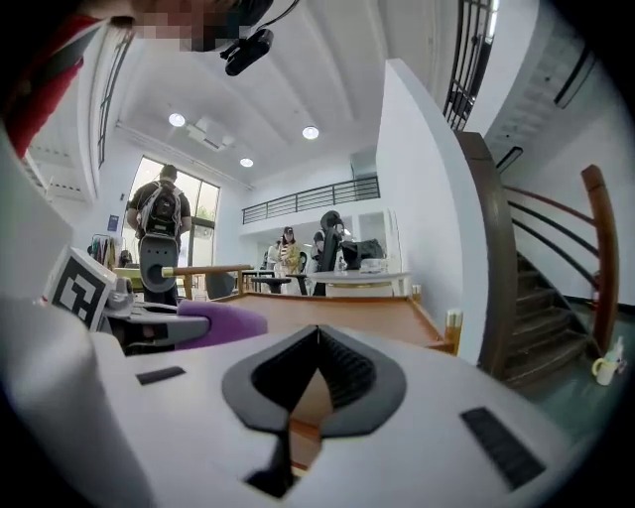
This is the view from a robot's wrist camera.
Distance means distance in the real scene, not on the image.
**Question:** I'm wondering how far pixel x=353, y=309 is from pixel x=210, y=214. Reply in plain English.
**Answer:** Straight line: 6.03 meters.

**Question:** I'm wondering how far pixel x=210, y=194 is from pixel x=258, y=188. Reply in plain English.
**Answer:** Straight line: 1.86 meters.

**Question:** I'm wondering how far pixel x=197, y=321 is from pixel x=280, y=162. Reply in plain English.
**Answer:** Straight line: 6.24 meters.

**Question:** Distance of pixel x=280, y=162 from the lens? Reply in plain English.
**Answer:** Approximately 5.15 meters.

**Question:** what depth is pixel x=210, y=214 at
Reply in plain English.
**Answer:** About 4.64 meters.

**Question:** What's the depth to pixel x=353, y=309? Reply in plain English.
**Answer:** Roughly 0.35 meters from the viewpoint.

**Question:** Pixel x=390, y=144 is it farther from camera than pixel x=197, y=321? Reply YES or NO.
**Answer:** YES.

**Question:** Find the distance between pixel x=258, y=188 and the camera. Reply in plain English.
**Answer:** It's 5.56 meters away.

